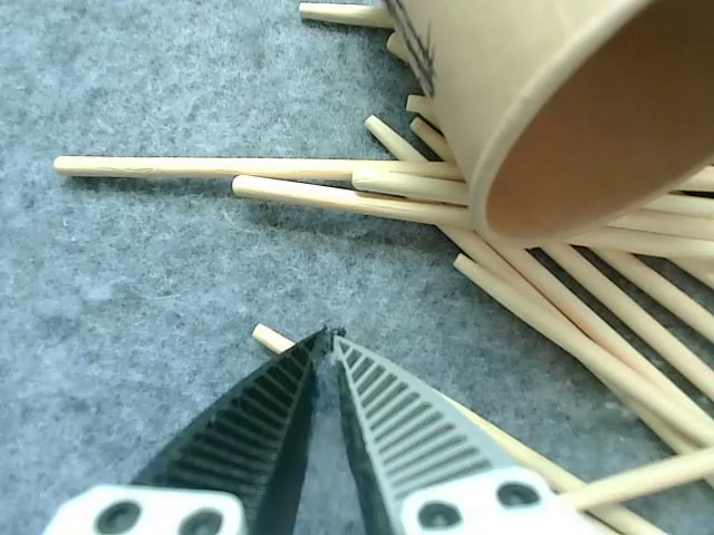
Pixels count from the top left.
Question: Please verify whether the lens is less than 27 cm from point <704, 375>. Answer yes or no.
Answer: Yes

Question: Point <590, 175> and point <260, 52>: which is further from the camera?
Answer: Probably point <260, 52>.

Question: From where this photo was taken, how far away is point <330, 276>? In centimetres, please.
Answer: That's 14.0 cm.

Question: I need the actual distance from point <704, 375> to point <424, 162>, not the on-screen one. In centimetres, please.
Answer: Looks like 8.9 cm.

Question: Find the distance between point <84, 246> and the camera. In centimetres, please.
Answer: The camera is 14.5 cm from point <84, 246>.

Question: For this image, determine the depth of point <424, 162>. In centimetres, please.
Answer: 13.8 cm or so.

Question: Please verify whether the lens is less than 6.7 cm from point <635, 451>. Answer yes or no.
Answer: No

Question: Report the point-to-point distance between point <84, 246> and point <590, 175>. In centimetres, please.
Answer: Approximately 13.6 cm.

